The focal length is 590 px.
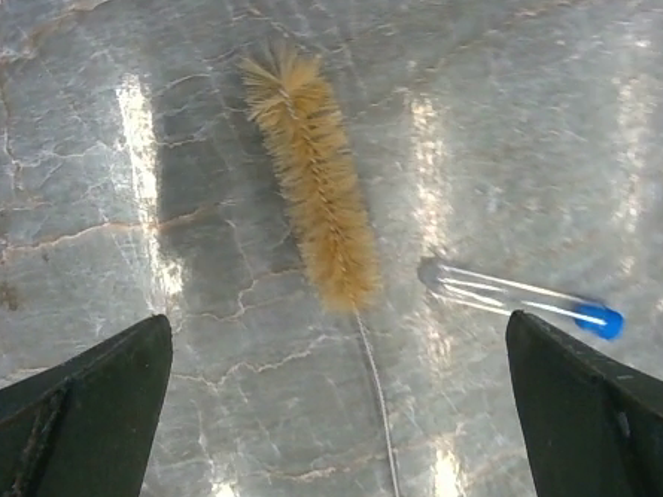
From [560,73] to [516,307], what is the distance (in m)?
0.092

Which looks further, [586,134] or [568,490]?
[586,134]

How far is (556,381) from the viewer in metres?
0.114

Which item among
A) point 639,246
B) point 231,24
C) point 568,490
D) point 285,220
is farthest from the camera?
point 639,246

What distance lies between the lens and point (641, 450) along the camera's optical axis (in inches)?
3.24

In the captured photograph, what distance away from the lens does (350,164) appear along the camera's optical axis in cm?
21.1

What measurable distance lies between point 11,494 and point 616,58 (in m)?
0.224

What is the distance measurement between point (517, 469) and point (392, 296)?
0.108 metres

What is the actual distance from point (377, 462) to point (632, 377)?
0.169 metres

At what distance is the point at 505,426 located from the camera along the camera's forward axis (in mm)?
255

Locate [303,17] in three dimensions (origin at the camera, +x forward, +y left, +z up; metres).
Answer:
(0.195, 0.009, 0.077)

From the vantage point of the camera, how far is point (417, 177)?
0.709 ft

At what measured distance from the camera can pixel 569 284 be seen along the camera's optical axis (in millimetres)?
238

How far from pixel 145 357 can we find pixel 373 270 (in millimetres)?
111

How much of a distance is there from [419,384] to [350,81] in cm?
12.5

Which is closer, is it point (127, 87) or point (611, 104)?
point (127, 87)

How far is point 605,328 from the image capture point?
23.4 centimetres

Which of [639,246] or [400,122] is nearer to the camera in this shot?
[400,122]

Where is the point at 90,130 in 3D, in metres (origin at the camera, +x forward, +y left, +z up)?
(0.197, 0.081, 0.040)

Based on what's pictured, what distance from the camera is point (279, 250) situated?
0.218m

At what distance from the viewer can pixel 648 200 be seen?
231mm

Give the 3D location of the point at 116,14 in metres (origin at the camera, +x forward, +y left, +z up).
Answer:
(0.188, 0.068, 0.075)

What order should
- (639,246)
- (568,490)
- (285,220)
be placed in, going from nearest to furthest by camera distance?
(568,490) → (285,220) → (639,246)
